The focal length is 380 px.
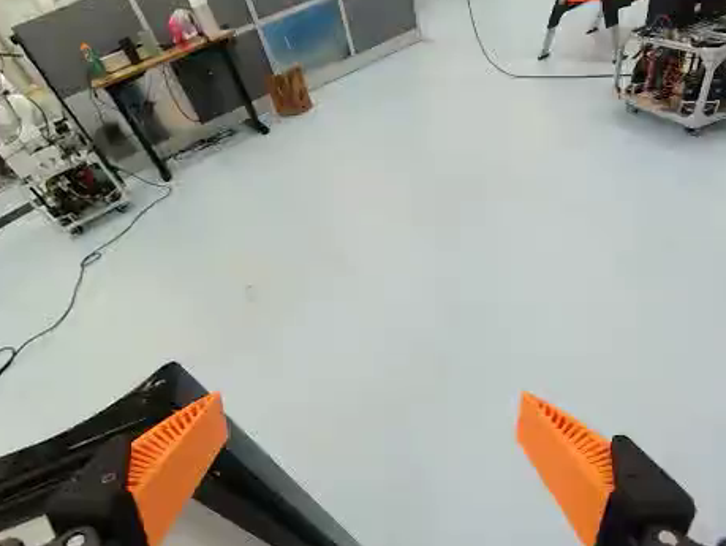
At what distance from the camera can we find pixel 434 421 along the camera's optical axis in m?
1.01

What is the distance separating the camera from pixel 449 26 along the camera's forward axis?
179.96 inches

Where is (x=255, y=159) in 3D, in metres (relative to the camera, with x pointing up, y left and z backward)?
(0.849, 0.813, -3.028)

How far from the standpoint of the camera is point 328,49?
3.93m

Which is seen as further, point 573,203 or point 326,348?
point 573,203

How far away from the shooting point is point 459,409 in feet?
3.34

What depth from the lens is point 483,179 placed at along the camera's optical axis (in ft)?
6.41

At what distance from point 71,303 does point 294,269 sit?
4.264ft

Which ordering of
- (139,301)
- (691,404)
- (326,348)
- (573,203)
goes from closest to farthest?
(691,404)
(326,348)
(573,203)
(139,301)

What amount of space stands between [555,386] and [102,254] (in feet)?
8.70

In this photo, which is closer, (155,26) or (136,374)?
(136,374)

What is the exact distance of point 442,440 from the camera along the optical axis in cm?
96.1

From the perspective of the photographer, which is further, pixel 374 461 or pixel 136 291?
pixel 136 291

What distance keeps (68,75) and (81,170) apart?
0.82 meters

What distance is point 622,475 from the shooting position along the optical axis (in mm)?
111

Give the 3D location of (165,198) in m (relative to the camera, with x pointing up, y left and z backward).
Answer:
(0.527, 1.437, -2.882)

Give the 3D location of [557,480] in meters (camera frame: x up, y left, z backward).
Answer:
(-0.080, -0.075, -0.135)

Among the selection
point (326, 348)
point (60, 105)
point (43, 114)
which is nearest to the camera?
point (326, 348)

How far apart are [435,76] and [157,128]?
2.42 m

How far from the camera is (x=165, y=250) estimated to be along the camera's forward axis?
2.26 m

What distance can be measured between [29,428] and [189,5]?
3.24 metres

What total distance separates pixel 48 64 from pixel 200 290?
7.912ft

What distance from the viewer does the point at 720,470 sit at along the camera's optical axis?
741 mm
